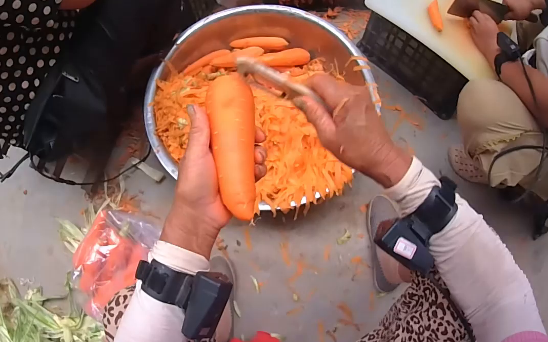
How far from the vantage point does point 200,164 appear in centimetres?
29.8

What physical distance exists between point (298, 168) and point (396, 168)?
36.5 cm

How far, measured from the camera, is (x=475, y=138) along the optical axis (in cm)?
52.0

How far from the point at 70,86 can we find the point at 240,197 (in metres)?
0.458

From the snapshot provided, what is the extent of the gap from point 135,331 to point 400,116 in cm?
85.6

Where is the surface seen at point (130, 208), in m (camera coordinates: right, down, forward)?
(-0.383, 0.097, 0.781)

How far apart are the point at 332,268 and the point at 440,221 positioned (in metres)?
0.495

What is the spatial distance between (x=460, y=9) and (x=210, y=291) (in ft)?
2.705

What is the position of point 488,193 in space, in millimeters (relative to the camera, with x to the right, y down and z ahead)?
(694, 52, 837)

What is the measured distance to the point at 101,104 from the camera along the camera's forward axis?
571 mm

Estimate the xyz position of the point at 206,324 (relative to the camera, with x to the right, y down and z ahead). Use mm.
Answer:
(-61, 147, 271)

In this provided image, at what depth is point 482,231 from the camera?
0.271 m

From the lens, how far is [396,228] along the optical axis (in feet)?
0.973

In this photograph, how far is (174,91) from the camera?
0.691m

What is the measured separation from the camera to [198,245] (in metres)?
0.303

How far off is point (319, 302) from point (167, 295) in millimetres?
536

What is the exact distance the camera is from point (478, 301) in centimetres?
26.8

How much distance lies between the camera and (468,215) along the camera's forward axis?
281mm
